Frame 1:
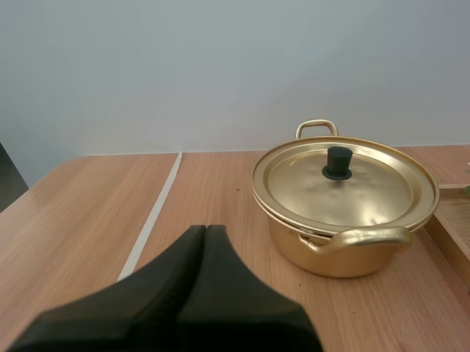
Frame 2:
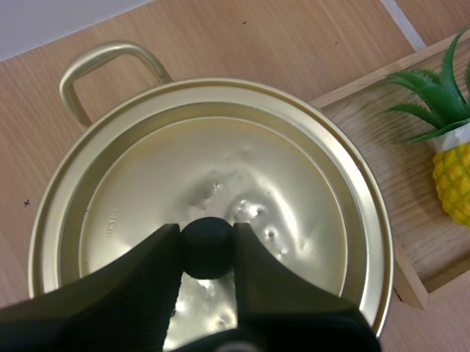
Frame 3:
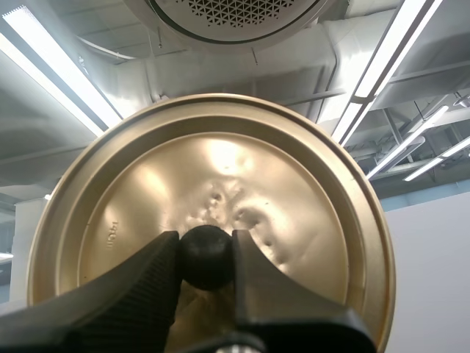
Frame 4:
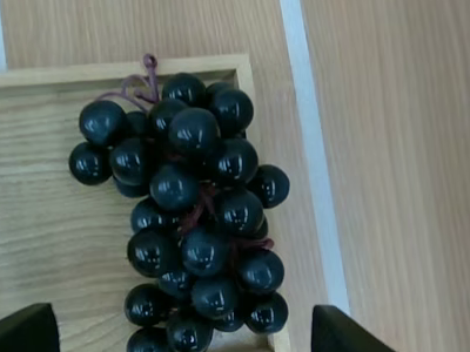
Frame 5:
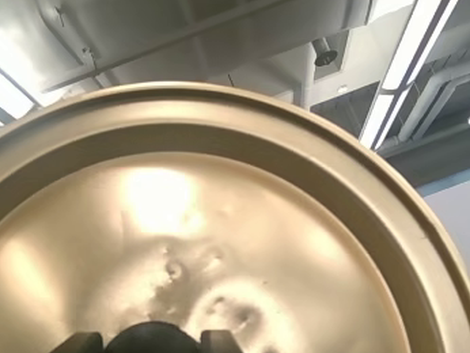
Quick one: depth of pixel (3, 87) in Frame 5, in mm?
2233
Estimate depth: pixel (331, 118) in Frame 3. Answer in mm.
3027
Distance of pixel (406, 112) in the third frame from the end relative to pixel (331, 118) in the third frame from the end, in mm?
1537
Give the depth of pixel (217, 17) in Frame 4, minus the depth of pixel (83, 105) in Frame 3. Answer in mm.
-1576
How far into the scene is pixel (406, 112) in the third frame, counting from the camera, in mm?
3836
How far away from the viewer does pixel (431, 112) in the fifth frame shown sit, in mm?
4899
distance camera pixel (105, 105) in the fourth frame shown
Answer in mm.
200
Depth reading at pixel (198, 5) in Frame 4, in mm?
262
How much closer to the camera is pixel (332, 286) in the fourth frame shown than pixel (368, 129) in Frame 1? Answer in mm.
216
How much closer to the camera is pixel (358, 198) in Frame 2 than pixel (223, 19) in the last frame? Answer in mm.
2490
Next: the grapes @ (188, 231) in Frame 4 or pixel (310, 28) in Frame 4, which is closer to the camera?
grapes @ (188, 231) in Frame 4
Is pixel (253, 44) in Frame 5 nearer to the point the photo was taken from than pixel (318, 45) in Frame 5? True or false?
true
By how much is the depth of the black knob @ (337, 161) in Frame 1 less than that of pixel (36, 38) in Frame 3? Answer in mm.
1084
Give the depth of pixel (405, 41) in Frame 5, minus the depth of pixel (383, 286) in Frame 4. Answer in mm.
2909
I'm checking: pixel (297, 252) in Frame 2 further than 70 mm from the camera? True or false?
true
